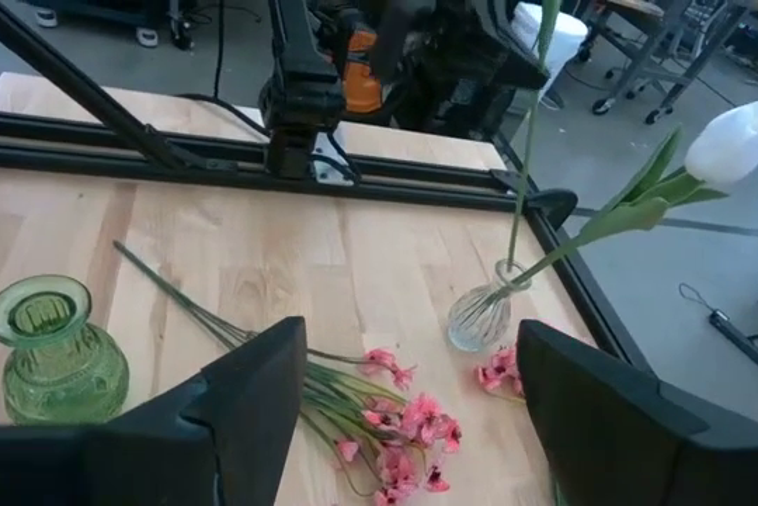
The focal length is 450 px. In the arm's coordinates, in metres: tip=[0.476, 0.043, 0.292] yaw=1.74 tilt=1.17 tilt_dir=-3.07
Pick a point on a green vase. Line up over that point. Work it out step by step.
Green vase: at (65, 381)
Where the gripper would land: below the image
Offset right in the image ≈ -0.163 m
Offset up in the image ≈ 0.082 m
Image right, in the arm's axes = (cos(yaw), sin(yaw)) = (cos(1.74), sin(1.74)) = (-0.168, 0.986)
Image up, in the arm's axes = (-sin(yaw), cos(yaw)) = (-0.986, -0.168)
Move = offset right · image right + offset up · image up = -0.163 · (-0.168, 0.986) + 0.082 · (-0.986, -0.168) = (-0.053, -0.174) m
Target = tip + move = (0.476, 0.043) + (-0.053, -0.174) = (0.423, -0.131) m
Length of the move = √((-0.053)² + (-0.174)²) = 0.182 m
Lined up to begin with (within 0.02 m)? 0.182 ≥ 0.02, so no
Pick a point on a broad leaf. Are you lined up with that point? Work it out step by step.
Broad leaf: at (639, 217)
Where the gripper would land: below the image
Offset right in the image ≈ 0.180 m
Offset up in the image ≈ 0.162 m
Image right, in the arm's axes = (cos(yaw), sin(yaw)) = (cos(1.74), sin(1.74)) = (-0.168, 0.986)
Image up, in the arm's axes = (-sin(yaw), cos(yaw)) = (-0.986, -0.168)
Move = offset right · image right + offset up · image up = 0.180 · (-0.168, 0.986) + 0.162 · (-0.986, -0.168) = (-0.190, 0.150) m
Target = tip + move = (0.476, 0.043) + (-0.190, 0.150) = (0.286, 0.193) m
Length of the move = √((-0.190)² + 0.150²) = 0.242 m
Lined up (within 0.02 m)? 0.242 ≥ 0.02, so no
